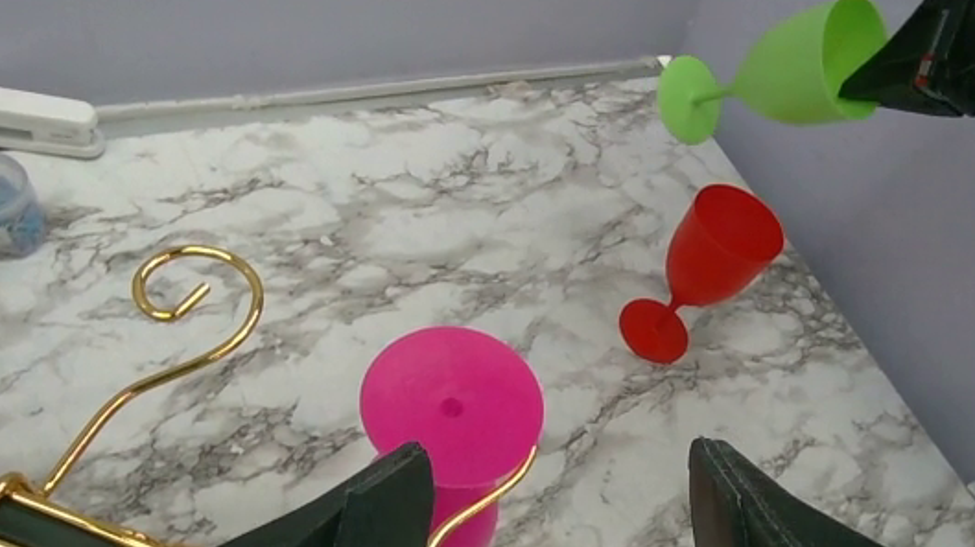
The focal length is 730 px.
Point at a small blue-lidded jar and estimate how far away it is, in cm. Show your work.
Location: (21, 212)
Edges: (22, 168), (22, 255)
Size in the image = 255 - 168 = 87 px
Actual size: about 6.2 cm
Depth = focal length * actual size / size in the image = 730 * 6.2 / 87 = 52.0 cm
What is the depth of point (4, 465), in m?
0.459
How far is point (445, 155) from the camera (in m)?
0.731
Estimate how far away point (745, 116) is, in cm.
90.6
